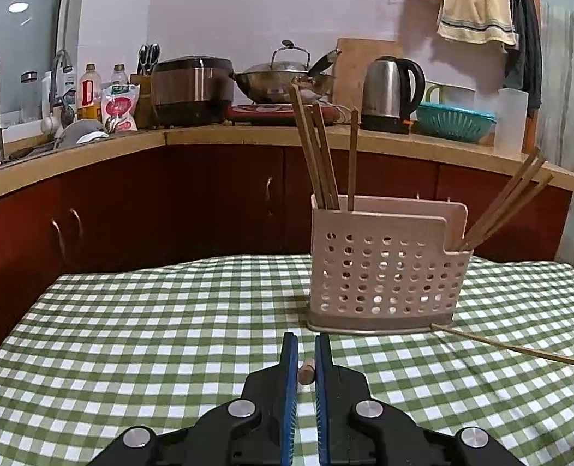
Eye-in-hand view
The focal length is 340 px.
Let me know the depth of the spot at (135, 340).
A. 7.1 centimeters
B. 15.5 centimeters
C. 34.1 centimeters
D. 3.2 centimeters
C.
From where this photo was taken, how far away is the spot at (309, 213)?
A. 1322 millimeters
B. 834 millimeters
B.
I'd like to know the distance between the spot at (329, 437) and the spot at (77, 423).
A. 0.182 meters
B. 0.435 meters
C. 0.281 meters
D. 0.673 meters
C.
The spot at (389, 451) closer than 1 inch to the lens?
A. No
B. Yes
A.
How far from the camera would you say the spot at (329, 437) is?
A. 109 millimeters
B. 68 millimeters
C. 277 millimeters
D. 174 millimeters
B.
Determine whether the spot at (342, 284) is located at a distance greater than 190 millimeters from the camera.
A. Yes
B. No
A.
